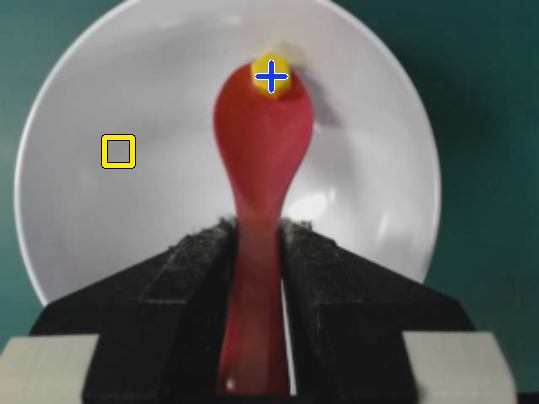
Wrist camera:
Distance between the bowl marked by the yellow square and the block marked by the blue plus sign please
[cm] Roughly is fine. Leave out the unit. 7
